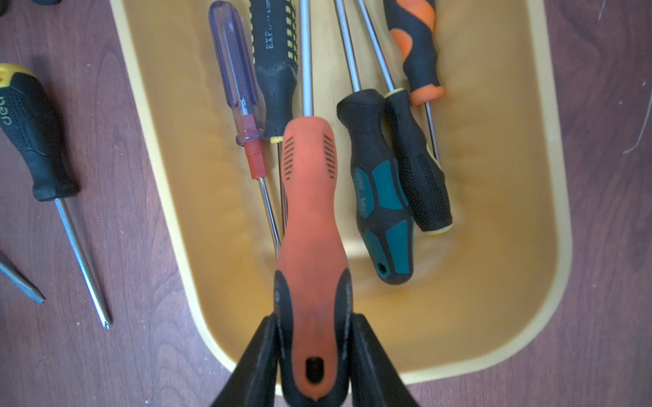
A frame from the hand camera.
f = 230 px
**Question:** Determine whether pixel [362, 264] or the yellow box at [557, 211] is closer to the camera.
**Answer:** Looks like the yellow box at [557, 211].

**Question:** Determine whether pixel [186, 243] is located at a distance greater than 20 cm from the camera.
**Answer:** no

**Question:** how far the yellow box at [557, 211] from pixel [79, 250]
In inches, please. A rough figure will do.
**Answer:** Looks like 11 in.

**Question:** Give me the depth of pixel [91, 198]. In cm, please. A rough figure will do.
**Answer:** Around 17 cm.

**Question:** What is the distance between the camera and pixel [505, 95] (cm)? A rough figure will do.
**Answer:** Depth: 10 cm.

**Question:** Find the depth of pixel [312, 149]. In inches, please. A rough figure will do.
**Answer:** Depth: 3 in.

